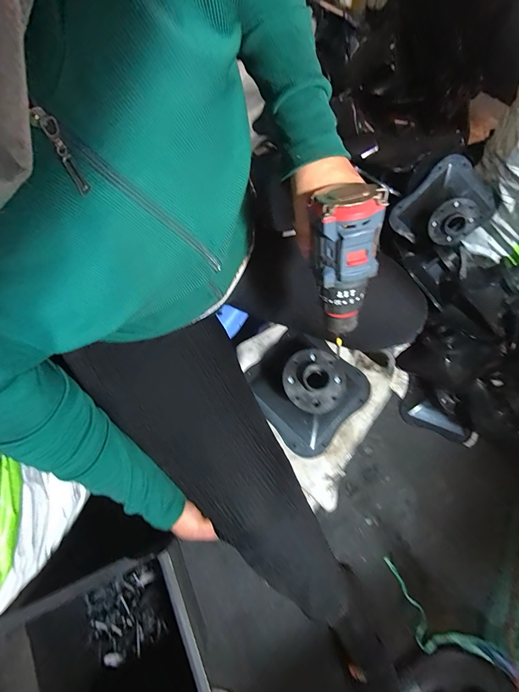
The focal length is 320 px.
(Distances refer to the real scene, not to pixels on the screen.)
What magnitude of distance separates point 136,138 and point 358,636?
0.79m

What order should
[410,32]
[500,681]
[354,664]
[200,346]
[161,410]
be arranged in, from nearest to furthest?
[161,410] → [200,346] → [354,664] → [500,681] → [410,32]

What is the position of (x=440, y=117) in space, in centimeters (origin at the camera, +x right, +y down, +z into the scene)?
(59.7, -75.1, 104.9)

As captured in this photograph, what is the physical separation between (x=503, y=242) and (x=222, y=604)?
1.02m

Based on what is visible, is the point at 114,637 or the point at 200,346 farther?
the point at 114,637

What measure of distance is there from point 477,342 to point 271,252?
607mm

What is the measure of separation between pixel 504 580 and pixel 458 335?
1.840 ft

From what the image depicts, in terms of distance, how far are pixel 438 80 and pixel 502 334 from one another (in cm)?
87.7

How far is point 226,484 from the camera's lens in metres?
0.40

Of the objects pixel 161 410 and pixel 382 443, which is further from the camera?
pixel 382 443

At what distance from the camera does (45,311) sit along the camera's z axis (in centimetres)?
22.5

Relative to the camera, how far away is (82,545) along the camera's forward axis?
2.074 ft

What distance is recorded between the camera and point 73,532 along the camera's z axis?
641 millimetres

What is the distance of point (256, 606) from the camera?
0.69 meters

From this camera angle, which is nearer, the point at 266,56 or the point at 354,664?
the point at 266,56

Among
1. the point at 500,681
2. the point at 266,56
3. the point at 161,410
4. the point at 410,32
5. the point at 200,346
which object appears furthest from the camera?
the point at 410,32

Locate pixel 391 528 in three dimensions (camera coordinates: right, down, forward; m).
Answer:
(0.307, 0.426, 0.742)

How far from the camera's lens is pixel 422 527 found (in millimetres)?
749

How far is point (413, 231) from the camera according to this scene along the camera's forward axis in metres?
0.80

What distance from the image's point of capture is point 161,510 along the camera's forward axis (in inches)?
18.69

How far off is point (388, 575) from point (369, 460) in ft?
0.81

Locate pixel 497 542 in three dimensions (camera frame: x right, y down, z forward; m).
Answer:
(0.554, 0.457, 0.741)

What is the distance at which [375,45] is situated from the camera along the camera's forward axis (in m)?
0.97
